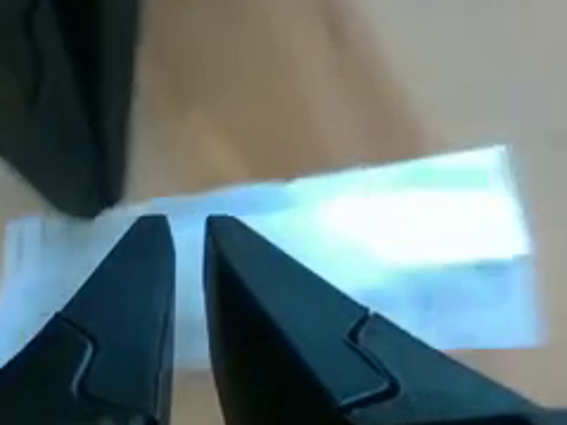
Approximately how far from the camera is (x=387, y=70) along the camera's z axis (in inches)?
5.38

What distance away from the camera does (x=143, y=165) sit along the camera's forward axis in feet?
0.470

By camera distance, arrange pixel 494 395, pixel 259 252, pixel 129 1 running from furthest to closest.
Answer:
pixel 129 1, pixel 259 252, pixel 494 395

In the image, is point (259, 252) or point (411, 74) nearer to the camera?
point (259, 252)

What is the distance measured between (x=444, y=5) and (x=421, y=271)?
0.148 ft

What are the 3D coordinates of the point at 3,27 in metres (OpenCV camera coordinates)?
(-0.038, -0.025, 0.101)

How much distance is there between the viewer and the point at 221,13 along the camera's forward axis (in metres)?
0.146

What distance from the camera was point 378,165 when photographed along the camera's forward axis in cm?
13.4

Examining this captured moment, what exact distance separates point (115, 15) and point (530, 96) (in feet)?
0.220

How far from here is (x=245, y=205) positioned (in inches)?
5.42

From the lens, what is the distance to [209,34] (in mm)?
146

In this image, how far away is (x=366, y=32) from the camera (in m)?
0.139

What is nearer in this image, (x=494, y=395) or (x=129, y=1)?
(x=494, y=395)

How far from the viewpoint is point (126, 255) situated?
0.298ft

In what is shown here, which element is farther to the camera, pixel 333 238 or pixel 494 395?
pixel 333 238

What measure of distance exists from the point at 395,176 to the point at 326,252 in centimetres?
1.7

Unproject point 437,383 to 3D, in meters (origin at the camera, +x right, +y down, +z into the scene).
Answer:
(0.012, 0.014, 0.068)

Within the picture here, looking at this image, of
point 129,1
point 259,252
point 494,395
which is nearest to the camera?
point 494,395

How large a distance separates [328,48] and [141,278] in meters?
0.071

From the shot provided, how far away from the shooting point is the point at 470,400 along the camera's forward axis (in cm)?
6.6

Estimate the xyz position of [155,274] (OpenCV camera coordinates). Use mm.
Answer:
(-14, 7, 86)

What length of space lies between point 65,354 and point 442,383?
31mm

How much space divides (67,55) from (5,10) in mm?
19
